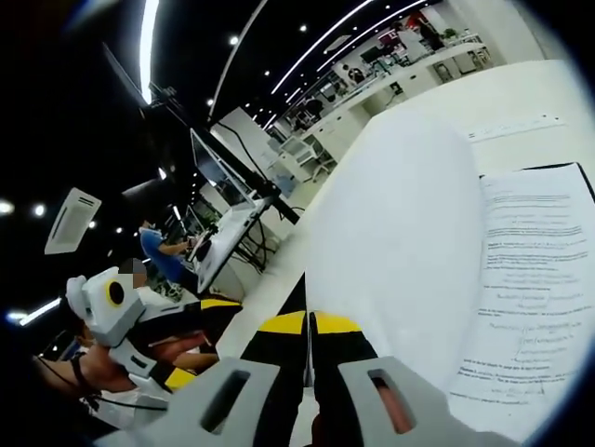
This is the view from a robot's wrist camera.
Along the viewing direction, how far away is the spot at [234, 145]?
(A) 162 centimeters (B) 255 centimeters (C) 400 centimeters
(C)
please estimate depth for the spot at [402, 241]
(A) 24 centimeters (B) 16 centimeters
(A)
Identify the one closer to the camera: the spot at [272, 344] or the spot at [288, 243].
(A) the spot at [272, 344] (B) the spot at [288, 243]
(A)
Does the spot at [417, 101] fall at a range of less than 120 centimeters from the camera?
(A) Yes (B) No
(A)
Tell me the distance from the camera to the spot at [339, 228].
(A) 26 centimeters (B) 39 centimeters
(B)
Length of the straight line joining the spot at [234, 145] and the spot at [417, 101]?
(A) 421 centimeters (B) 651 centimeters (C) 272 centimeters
(A)
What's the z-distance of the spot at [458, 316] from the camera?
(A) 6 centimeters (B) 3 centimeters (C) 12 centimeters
(C)
